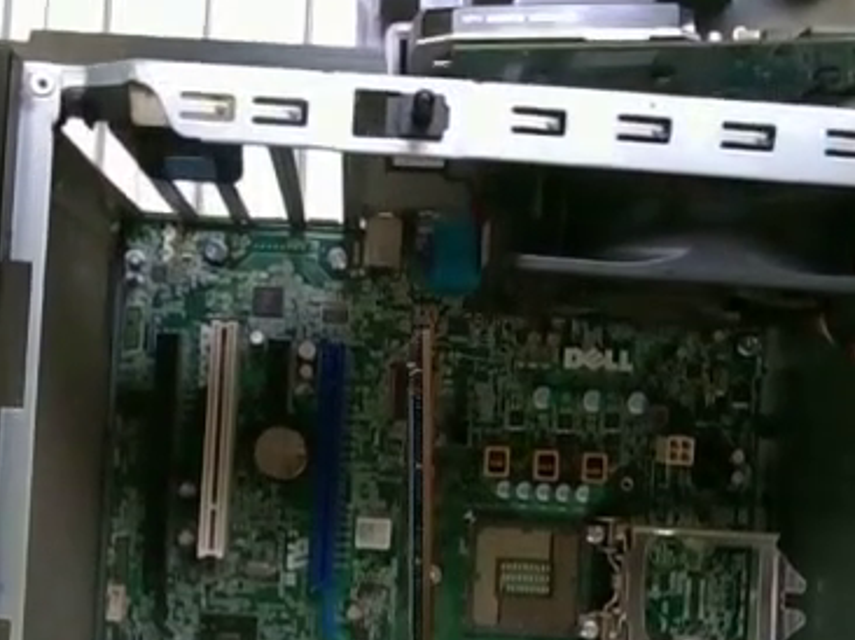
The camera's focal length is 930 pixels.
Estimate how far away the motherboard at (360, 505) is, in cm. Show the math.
Real span: about 24.7 cm
Endpoints: (108, 500), (764, 513)
Apparent span = sqrt((764 - 108)^2 + (513 - 500)^2) = 656 px
Distance = focal length * real span / apparent span = 930 * 24.7 / 656 = 35.0 cm
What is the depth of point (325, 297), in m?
0.35
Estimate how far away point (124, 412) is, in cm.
34.5
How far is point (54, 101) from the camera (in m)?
0.20
